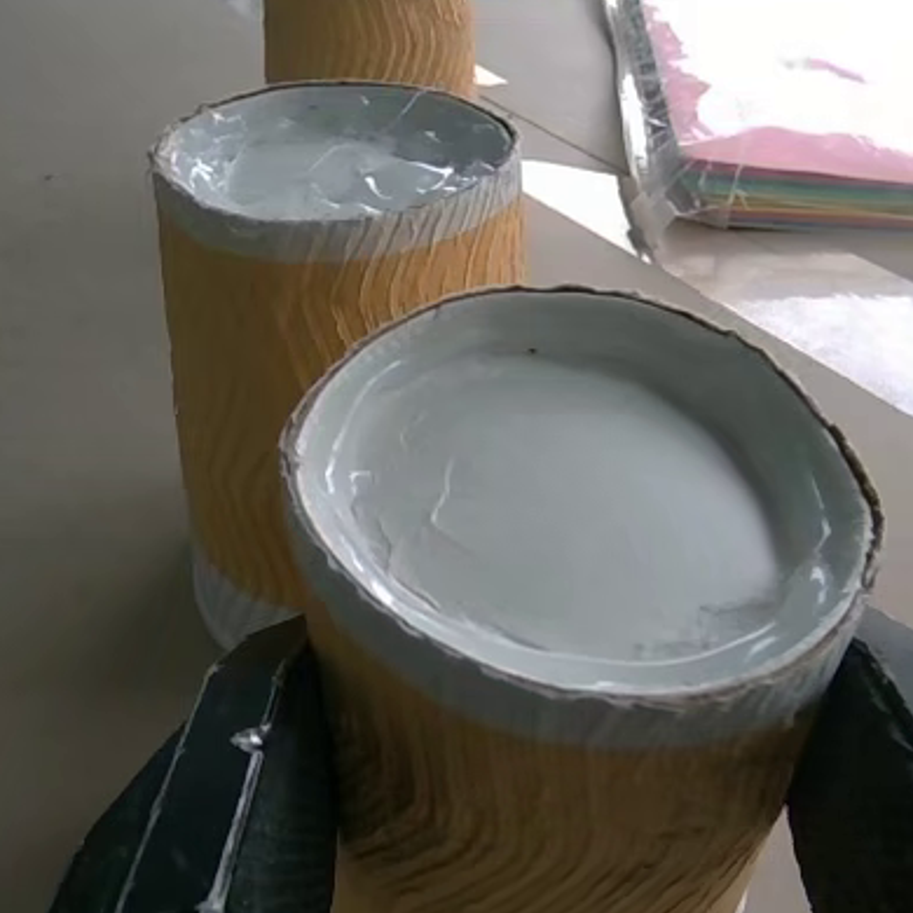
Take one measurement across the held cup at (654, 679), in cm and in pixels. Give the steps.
Physical size ~ 4.4 cm
Endpoints: (329, 703), (836, 666)
Apparent size = sqrt((836 - 329)**2 + (703 - 666)**2) = 508 px
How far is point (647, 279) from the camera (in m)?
0.261
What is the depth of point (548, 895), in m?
0.080
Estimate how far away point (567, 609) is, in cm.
7.6
